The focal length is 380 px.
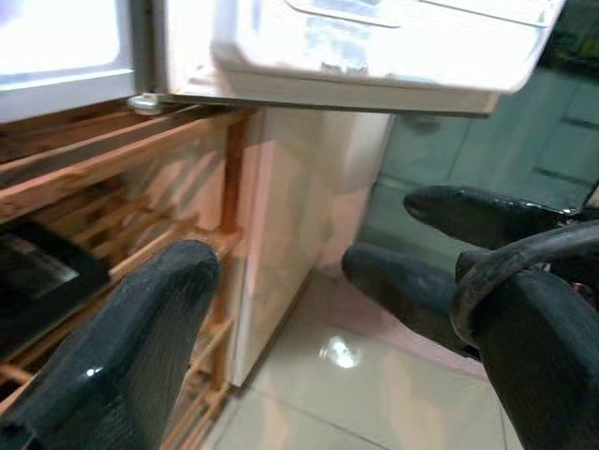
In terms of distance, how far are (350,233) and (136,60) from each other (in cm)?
91.5

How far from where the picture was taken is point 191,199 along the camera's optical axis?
22.21 inches

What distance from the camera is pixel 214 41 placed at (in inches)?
12.50

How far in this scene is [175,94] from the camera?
0.363 m

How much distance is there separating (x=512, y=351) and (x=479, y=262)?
0.019 meters

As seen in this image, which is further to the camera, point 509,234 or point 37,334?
point 37,334

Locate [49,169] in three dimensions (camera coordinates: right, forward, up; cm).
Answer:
(-16.8, 25.0, 3.8)

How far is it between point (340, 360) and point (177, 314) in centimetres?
91.2

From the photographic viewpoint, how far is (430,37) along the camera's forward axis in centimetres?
34.8

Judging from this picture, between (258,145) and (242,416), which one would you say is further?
(242,416)

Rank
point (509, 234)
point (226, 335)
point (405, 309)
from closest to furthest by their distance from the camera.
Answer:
point (405, 309) < point (509, 234) < point (226, 335)

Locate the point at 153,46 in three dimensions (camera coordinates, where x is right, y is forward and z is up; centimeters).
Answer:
(-13.4, 33.9, 16.3)

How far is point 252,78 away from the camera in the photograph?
0.361 meters

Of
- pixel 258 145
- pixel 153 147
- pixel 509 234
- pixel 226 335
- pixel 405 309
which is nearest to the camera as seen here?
pixel 405 309

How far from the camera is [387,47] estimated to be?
1.101 ft

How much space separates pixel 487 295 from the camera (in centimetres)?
8.0

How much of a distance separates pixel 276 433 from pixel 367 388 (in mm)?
232

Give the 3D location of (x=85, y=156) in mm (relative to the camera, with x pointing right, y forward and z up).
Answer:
(-156, 271, 51)

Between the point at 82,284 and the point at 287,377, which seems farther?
the point at 287,377

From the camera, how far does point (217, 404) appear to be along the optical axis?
0.811 metres

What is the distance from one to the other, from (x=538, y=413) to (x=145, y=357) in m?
0.069

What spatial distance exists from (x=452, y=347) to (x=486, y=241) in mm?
85

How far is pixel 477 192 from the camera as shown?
0.569 feet
